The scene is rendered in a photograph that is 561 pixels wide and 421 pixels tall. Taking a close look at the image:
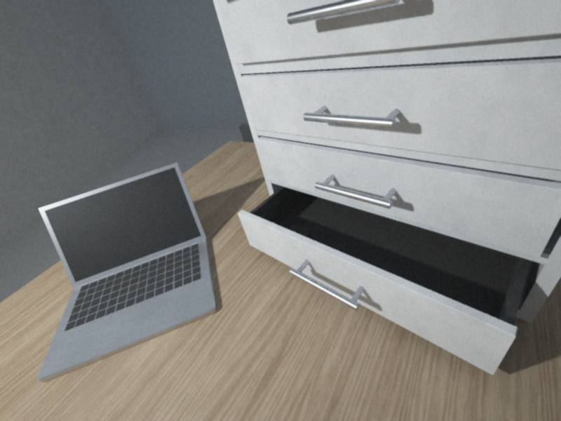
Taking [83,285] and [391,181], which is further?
[83,285]

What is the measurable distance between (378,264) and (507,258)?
19.0cm

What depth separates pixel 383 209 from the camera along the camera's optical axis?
1.315 ft

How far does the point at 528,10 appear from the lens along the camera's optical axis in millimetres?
201

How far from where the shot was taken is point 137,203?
61.2 cm

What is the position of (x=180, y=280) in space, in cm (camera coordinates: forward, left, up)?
(54.7, 20.0, -14.0)

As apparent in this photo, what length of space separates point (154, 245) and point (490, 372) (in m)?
0.620

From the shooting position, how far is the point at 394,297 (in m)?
0.349

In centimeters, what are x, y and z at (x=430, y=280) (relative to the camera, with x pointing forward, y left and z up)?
(42.0, -23.1, -10.8)

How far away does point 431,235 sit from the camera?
19.24 inches

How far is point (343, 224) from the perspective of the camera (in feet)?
1.836

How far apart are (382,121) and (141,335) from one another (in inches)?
19.50

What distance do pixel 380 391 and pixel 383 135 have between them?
1.044 ft

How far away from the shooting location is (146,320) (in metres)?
0.488

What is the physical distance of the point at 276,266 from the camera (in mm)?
537

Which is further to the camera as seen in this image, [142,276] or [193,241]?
[193,241]

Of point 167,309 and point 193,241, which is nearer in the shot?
point 167,309
